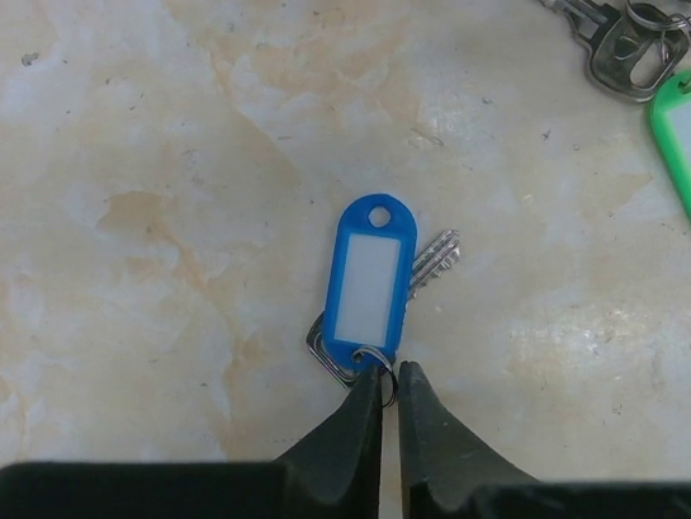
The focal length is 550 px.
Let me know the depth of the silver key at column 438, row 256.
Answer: 6 inches
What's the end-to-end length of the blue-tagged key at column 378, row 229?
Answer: 2 inches
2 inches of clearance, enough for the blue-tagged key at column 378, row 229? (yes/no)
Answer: yes
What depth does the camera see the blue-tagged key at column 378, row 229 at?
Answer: 6 inches
